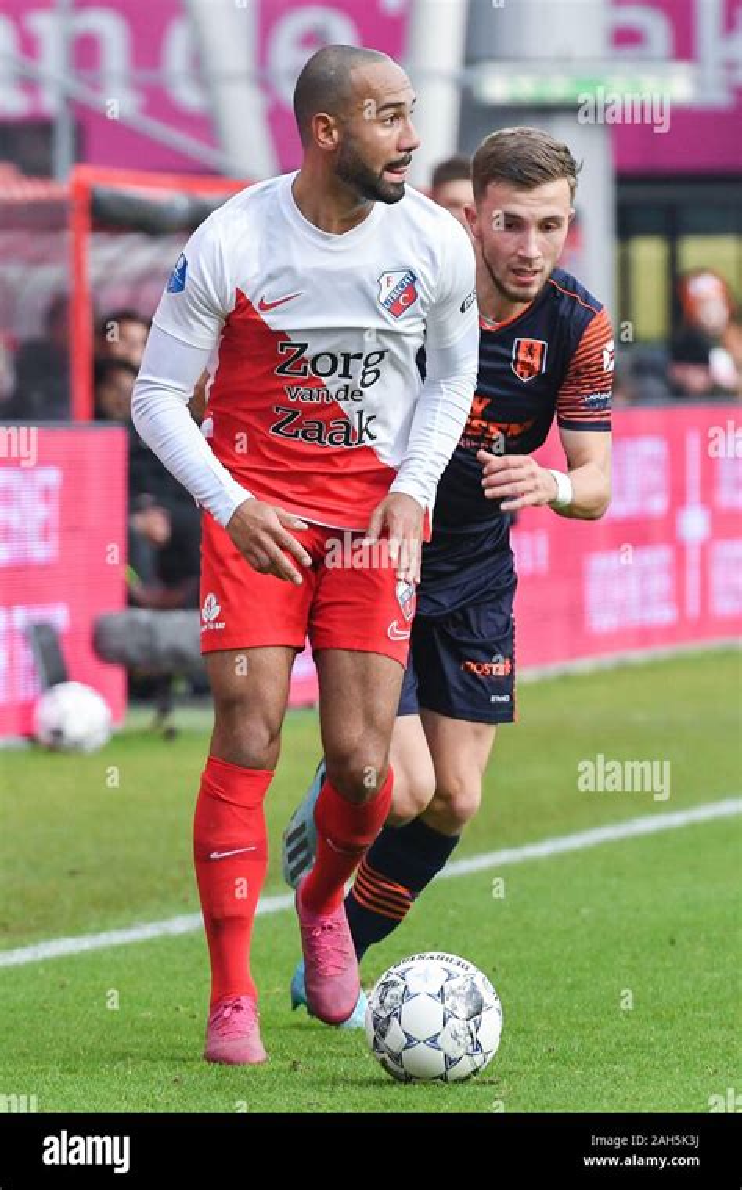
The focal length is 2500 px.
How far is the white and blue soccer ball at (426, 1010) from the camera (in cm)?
568.8
